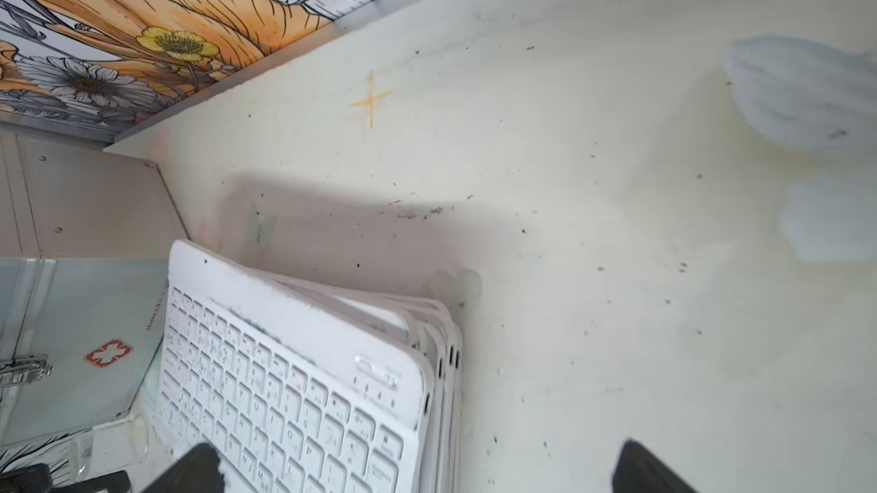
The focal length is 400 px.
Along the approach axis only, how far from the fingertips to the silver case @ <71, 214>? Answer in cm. about 24.8 centimetres
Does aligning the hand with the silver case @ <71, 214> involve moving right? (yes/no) no
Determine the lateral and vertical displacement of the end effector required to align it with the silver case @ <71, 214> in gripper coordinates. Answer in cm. 29.8 centimetres left, 5.2 centimetres down
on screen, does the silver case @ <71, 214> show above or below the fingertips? above
